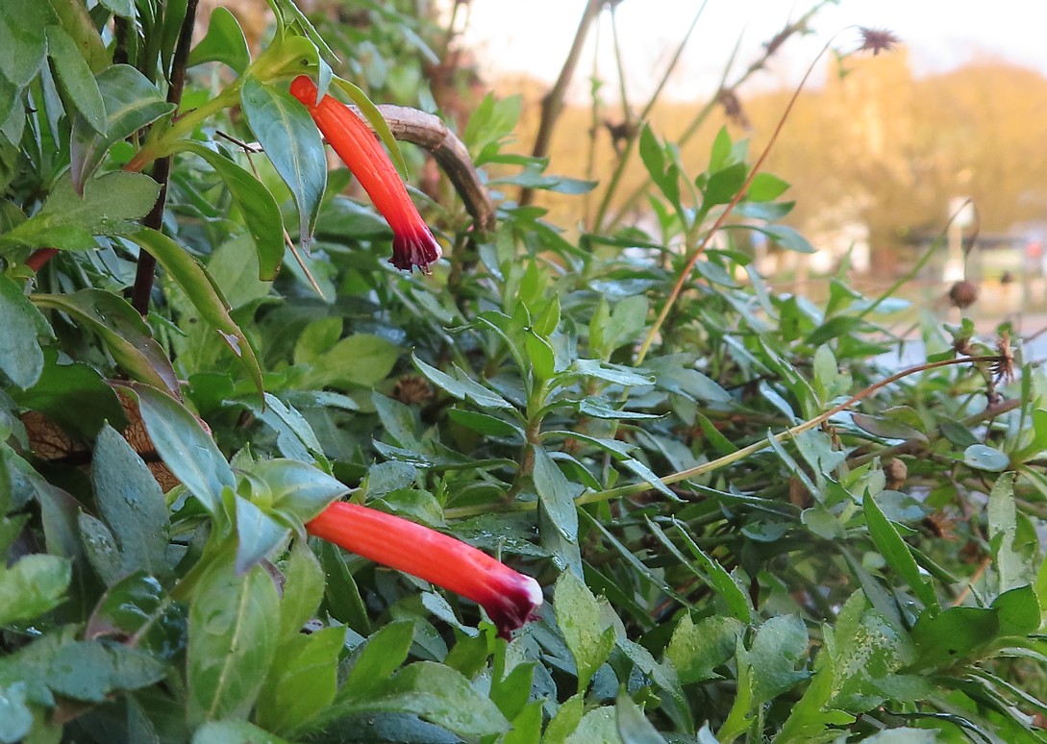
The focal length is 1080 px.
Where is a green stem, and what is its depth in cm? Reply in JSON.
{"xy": [720, 460], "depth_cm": 16.0}
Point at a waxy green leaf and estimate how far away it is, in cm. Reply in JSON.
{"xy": [288, 146], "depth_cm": 12.0}
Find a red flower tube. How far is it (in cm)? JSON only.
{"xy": [432, 561], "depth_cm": 10.9}
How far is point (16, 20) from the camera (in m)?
0.113
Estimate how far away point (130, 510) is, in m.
0.112
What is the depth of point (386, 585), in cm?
14.5
